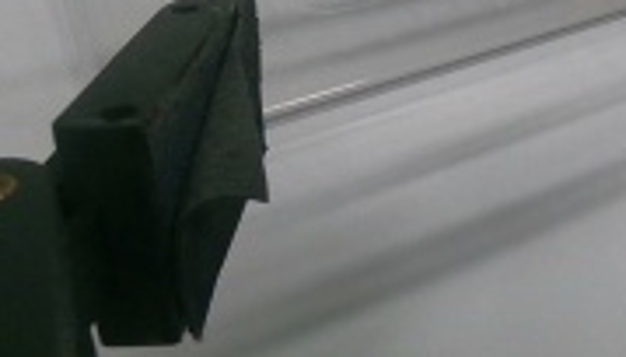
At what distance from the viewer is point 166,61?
8.7cm

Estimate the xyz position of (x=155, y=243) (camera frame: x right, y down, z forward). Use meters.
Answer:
(-0.015, 0.006, 0.081)

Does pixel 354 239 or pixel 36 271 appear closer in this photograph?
pixel 36 271

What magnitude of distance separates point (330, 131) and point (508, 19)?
55 millimetres

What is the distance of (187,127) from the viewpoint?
3.35 inches

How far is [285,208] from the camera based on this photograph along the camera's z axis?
0.15 metres

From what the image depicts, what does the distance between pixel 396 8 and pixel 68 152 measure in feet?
0.37

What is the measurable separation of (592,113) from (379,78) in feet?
0.16

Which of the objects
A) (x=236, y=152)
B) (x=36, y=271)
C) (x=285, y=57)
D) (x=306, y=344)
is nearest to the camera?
(x=36, y=271)

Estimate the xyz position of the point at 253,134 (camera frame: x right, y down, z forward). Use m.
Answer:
(-0.007, -0.006, 0.095)

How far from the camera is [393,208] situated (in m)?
0.15

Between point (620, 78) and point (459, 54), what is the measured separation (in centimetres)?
4.1

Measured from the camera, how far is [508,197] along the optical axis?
0.15m

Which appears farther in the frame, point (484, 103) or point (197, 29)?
point (484, 103)

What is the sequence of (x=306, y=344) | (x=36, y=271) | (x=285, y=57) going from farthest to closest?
(x=285, y=57) → (x=306, y=344) → (x=36, y=271)

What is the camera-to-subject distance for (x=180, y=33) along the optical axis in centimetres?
9.3

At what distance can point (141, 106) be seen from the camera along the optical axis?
7.8 centimetres

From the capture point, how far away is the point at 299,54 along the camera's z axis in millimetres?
167

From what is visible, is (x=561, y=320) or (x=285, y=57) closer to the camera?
(x=561, y=320)

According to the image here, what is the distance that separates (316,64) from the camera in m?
0.17

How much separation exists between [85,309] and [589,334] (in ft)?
0.33

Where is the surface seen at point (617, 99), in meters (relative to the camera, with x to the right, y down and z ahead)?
(0.071, -0.018, 0.170)

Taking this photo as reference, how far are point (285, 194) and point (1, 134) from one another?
0.05m
